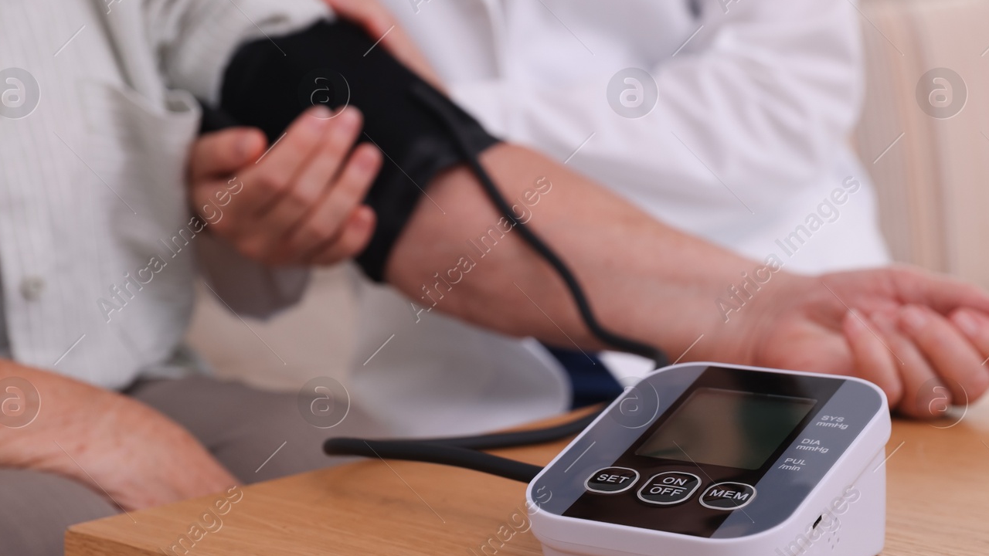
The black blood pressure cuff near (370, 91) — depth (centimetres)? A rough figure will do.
Somewhere near 88 cm.

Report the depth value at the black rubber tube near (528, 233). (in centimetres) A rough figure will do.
I'd estimate 82 cm.

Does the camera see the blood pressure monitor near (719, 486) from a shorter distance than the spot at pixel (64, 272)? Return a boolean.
True

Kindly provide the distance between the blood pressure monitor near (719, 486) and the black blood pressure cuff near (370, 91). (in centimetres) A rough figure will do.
About 39 cm, straight-line.

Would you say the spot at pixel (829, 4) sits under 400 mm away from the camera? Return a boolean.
False

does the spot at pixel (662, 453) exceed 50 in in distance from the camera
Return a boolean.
False

